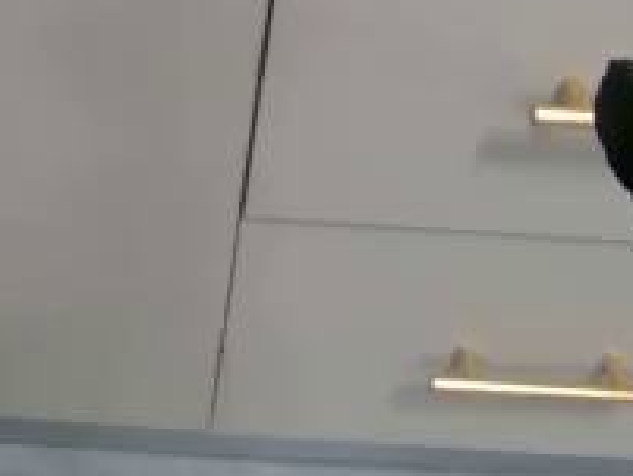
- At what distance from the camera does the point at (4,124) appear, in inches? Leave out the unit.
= 22.8
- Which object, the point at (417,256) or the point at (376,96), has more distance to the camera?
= point at (417,256)
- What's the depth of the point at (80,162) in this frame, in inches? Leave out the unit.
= 24.1
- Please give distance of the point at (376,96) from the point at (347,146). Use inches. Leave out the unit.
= 1.7
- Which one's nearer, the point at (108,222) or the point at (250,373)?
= point at (108,222)
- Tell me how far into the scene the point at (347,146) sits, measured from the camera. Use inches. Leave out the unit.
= 24.5
